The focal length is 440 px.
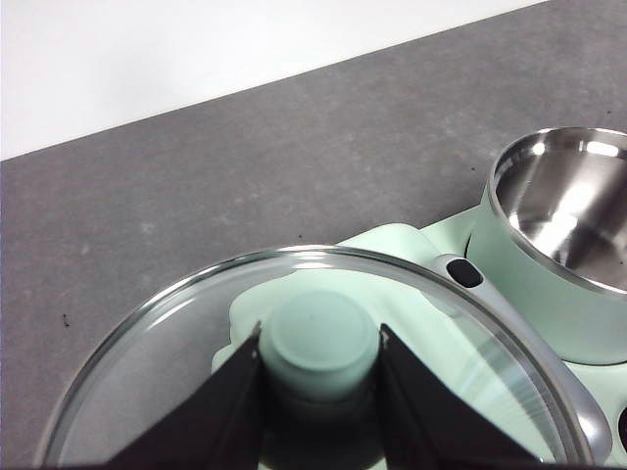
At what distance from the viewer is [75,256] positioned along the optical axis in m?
0.454

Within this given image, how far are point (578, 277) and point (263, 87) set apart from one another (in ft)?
1.674

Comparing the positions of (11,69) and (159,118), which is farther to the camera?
(159,118)

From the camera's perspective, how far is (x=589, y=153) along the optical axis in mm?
342

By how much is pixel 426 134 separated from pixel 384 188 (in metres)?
0.114

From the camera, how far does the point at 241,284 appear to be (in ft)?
0.575

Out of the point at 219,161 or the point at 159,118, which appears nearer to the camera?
the point at 219,161

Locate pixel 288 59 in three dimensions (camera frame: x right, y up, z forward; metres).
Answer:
(-0.046, 0.254, 0.641)

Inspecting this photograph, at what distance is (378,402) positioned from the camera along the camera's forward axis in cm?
10.1

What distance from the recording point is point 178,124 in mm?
591

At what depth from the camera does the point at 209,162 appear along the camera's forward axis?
21.37 inches

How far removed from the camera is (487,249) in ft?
1.035

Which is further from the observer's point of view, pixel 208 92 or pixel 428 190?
pixel 208 92

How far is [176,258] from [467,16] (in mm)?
625

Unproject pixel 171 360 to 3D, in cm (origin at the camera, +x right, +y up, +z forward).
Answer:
(-5.3, -4.4, 15.8)

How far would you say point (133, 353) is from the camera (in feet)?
0.502

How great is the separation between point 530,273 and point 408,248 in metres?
0.089

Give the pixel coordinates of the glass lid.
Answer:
(176,343)
